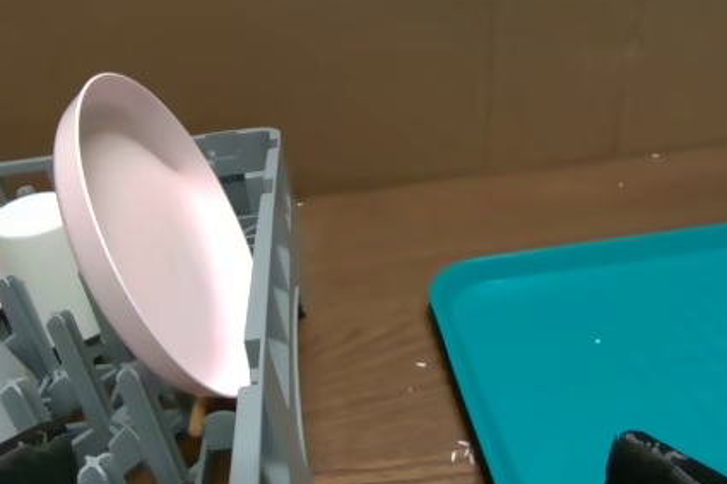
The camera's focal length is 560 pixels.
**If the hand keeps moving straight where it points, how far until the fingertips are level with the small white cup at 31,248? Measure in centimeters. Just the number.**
23.2

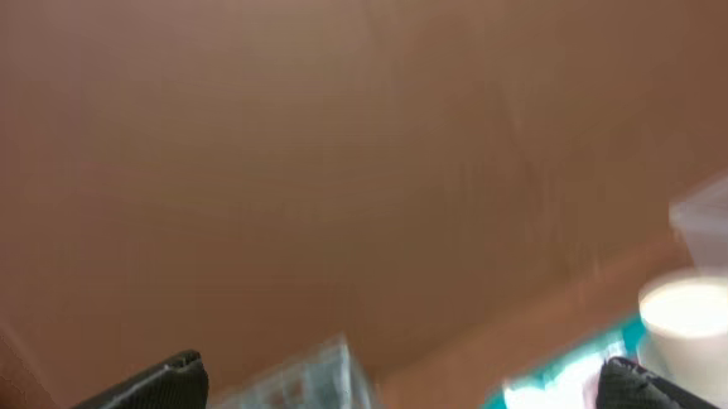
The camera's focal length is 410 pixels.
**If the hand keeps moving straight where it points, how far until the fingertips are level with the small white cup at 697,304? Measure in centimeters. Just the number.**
19.8

